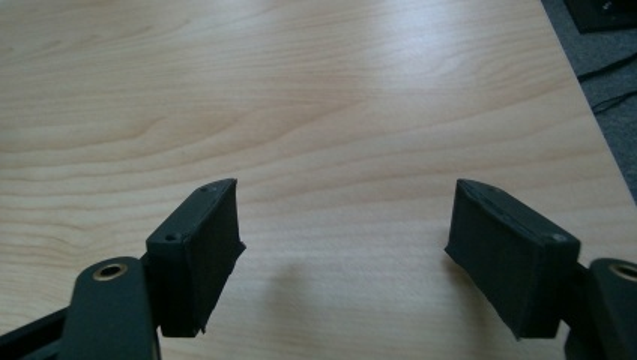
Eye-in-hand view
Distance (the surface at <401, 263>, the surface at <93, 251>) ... 0.129m
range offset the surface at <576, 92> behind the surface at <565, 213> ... 0.024m
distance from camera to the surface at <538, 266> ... 0.061m
